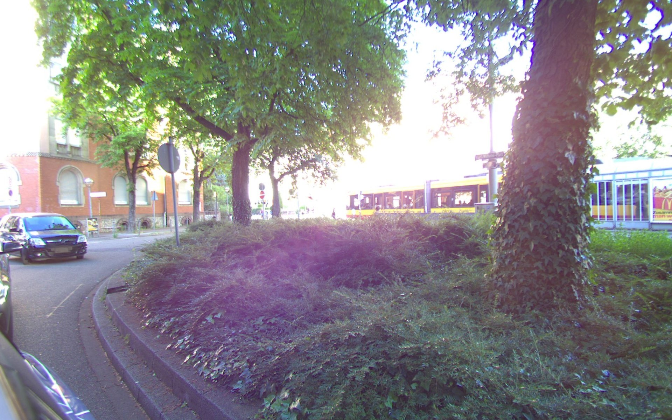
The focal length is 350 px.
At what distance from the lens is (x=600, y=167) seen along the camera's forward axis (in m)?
3.07

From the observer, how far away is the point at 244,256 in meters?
5.17

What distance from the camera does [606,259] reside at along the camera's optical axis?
2.89 metres

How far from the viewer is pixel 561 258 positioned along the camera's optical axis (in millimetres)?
3070

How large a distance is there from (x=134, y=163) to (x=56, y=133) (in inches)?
190

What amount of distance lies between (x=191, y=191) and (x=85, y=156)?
10.7m

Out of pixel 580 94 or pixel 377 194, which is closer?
pixel 580 94

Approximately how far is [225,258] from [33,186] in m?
23.9

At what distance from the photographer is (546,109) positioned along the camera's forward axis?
3102mm

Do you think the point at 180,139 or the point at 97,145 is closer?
the point at 180,139

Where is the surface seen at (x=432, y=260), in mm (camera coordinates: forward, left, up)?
(5200, -1512, -746)

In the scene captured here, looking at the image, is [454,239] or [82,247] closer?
[454,239]

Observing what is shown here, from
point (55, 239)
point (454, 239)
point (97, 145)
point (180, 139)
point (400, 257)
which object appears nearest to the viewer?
point (400, 257)

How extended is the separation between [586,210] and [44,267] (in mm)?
13025

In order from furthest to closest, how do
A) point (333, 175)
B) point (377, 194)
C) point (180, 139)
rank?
1. point (377, 194)
2. point (333, 175)
3. point (180, 139)

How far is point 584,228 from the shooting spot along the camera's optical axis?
117 inches

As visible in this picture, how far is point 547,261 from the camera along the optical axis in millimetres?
3087

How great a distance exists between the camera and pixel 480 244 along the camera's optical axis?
6004 mm

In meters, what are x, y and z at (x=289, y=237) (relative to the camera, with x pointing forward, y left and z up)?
(5.83, 0.68, -0.47)

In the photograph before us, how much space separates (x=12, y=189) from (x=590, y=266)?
26.4 m

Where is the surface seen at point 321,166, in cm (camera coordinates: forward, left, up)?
(2240, 63, 265)

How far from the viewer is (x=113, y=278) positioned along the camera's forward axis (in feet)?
25.0

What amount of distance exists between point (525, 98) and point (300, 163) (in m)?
17.9
